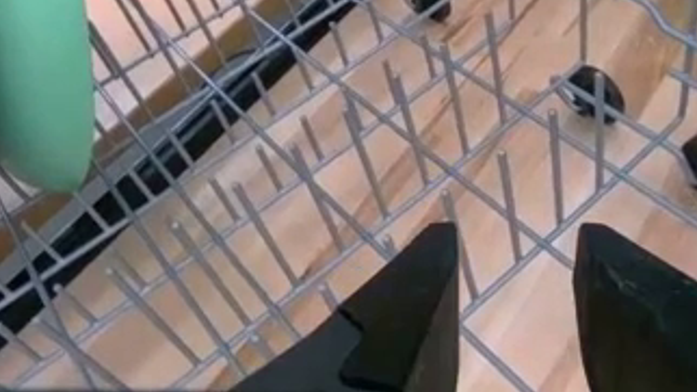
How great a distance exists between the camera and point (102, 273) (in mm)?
492

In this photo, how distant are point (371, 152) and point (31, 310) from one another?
24.2 centimetres

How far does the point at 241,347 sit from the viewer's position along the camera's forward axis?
1.423 ft

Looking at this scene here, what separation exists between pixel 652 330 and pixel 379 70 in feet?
1.629

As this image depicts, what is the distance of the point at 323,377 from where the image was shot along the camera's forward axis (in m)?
0.063

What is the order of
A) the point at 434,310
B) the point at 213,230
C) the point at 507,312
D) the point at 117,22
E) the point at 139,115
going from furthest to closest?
the point at 117,22
the point at 139,115
the point at 213,230
the point at 507,312
the point at 434,310

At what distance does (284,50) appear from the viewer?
0.577 metres

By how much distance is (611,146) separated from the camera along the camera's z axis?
1.498ft

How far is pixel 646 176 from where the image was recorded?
0.435 meters

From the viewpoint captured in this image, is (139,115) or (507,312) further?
(139,115)

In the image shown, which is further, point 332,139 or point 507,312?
point 332,139

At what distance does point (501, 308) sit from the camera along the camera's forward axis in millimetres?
406

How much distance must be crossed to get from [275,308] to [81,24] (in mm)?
189

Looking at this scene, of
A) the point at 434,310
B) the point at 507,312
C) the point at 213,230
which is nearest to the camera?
the point at 434,310

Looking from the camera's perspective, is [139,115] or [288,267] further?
[139,115]

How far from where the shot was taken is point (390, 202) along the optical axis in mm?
474

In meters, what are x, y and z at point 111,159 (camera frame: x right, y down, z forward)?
(-0.174, -0.029, 0.544)

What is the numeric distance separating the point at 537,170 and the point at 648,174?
0.072 meters

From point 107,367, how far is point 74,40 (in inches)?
7.71

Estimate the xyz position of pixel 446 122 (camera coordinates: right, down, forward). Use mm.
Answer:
(72, -54, 505)

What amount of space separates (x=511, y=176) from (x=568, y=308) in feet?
0.340

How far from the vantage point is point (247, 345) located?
434 millimetres

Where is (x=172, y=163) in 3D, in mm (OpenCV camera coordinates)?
(-125, -24, 525)
